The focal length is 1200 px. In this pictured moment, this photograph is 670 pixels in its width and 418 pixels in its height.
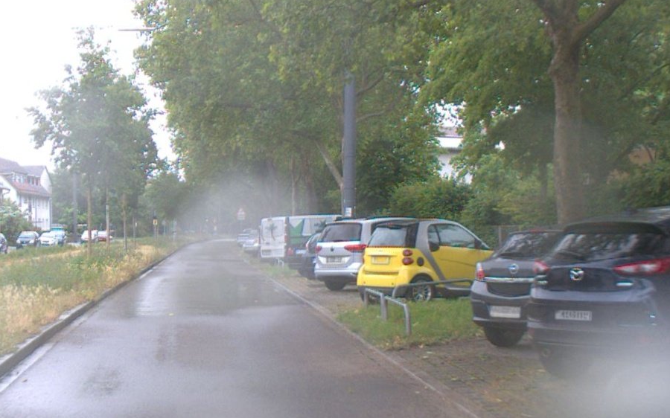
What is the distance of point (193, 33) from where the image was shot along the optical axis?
44.0m

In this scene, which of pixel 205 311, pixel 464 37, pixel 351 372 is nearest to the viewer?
pixel 351 372

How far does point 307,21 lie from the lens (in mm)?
22117

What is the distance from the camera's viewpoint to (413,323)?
15.5 m

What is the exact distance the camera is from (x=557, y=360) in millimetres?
11601

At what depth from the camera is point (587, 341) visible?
10805 millimetres

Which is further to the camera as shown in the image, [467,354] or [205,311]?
[205,311]

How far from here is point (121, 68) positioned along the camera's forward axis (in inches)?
1589

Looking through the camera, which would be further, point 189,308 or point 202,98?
point 202,98

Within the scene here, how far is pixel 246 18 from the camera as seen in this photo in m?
45.4

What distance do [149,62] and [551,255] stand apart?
38.4 metres

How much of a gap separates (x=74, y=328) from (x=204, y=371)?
5672mm

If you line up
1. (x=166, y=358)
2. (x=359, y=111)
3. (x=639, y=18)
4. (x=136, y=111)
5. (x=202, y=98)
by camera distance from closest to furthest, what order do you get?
(x=166, y=358)
(x=639, y=18)
(x=136, y=111)
(x=202, y=98)
(x=359, y=111)

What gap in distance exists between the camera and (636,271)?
10473 millimetres

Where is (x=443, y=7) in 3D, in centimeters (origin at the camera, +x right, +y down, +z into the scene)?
(196, -352, 2243)

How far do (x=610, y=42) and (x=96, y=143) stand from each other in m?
13.7

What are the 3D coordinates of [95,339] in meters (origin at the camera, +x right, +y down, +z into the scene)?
(-3.17, 1.65, 15.69)

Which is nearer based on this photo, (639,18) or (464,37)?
(639,18)

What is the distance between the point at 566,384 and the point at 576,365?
48 cm

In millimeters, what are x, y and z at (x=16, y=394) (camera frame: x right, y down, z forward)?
(-2856, 1591, 10553)

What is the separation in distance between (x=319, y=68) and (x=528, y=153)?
29.9 ft

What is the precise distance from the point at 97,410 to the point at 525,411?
349cm

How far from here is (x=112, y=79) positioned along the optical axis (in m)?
33.2
